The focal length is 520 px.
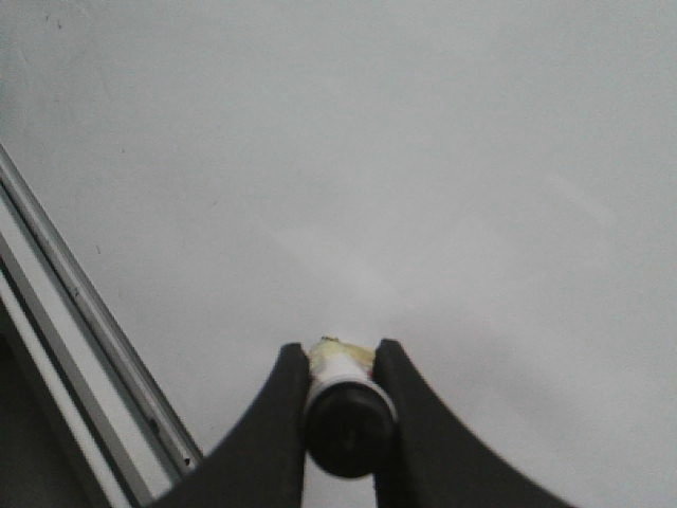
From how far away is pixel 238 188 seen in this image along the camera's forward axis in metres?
0.222

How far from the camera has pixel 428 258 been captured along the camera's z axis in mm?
178

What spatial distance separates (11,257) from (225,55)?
0.765ft

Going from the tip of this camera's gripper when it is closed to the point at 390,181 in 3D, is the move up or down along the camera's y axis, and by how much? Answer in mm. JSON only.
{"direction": "up", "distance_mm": 54}

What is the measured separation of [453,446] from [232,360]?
0.565 ft

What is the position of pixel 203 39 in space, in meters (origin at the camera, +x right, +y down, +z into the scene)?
(-0.061, -0.089, 0.228)

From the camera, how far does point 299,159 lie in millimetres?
204

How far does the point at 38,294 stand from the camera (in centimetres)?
33.1

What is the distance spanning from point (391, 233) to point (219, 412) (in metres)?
0.124

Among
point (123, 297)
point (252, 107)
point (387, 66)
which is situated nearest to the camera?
point (387, 66)

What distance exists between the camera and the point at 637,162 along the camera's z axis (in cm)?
14.5

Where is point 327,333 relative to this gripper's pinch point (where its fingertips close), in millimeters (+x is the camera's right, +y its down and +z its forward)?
(-7, 4, 84)

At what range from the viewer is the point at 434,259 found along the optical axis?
0.177 metres

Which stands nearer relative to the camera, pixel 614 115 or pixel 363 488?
pixel 614 115

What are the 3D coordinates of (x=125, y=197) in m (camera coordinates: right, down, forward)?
(-0.112, -0.024, 0.269)

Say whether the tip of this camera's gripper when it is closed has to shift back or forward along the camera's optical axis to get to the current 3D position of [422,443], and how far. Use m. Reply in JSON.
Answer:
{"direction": "back", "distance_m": 0.043}

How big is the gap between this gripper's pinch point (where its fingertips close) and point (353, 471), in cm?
3.2

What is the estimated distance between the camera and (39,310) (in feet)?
1.093

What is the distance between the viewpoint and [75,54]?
28.4 cm

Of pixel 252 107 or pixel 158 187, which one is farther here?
pixel 158 187

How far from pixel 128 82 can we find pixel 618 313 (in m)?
0.236

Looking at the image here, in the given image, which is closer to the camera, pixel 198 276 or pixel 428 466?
pixel 428 466

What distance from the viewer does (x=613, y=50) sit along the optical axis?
149 mm

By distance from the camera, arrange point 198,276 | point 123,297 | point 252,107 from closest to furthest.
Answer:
point 252,107 < point 198,276 < point 123,297

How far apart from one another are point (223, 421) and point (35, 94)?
0.230 metres

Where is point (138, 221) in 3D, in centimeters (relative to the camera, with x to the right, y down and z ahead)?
(-10.4, -1.1, 26.4)

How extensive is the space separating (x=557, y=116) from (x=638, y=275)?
0.051 meters
